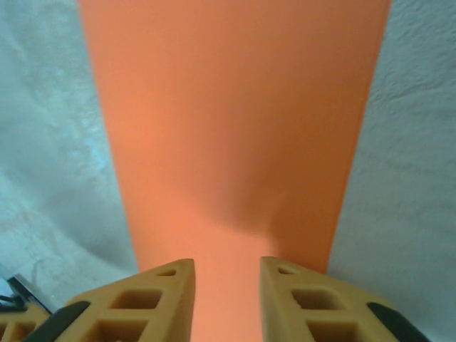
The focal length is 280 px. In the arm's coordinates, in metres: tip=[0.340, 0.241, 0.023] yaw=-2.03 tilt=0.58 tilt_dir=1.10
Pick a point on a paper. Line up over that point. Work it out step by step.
Paper: pixel (235, 128)
Where the gripper would land: (247, 248)
Offset right in the image ≈ -0.004 m
Offset up in the image ≈ 0.045 m
Image right, in the arm's axes = (cos(yaw), sin(yaw)) = (cos(-2.03), sin(-2.03)) = (-0.443, -0.896)
Image up, in the arm's axes = (-sin(yaw), cos(yaw)) = (0.896, -0.443)
Move = offset right × image right + offset up × image up = -0.004 × (-0.443, -0.896) + 0.045 × (0.896, -0.443) = (0.042, -0.016) m
New position = tip + move = (0.340, 0.241) + (0.042, -0.016) = (0.382, 0.225) m
Distance to move = √(0.042² + (-0.016)²) = 0.045 m
Lined up before the move (within 0.02 m)? 0.045 ≥ 0.02, so no
